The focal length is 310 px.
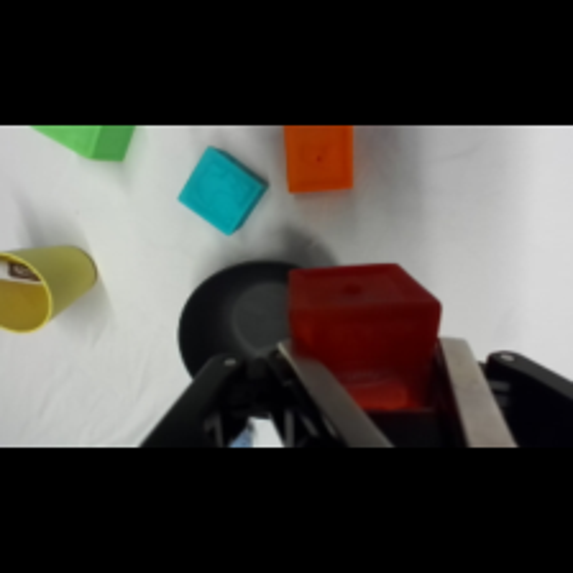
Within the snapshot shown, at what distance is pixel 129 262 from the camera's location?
1.126 ft

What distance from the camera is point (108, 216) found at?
329 millimetres

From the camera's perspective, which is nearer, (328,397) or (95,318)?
(328,397)

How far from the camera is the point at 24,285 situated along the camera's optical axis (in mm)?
319

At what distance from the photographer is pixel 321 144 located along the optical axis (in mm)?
250

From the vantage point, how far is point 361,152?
292 millimetres

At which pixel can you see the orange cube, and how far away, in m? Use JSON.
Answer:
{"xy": [318, 157], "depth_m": 0.253}

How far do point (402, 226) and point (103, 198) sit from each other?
31.0 centimetres

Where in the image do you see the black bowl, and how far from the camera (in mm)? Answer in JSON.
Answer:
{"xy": [236, 321], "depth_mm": 352}

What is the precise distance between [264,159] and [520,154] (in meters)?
0.236

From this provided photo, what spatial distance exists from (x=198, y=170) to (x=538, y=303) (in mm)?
363

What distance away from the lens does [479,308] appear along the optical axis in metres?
0.331

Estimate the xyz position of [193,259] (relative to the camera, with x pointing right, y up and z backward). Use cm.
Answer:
(-10.3, 3.4, -33.7)

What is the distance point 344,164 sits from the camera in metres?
0.253

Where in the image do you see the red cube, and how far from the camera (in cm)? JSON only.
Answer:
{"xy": [364, 321], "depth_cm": 10.4}

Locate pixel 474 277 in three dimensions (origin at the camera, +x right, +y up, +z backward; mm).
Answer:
(194, 13, -321)

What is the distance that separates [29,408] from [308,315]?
0.494m

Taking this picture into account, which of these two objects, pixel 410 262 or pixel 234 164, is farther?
pixel 410 262

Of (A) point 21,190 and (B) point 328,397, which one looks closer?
(B) point 328,397

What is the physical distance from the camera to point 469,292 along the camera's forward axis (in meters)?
0.327
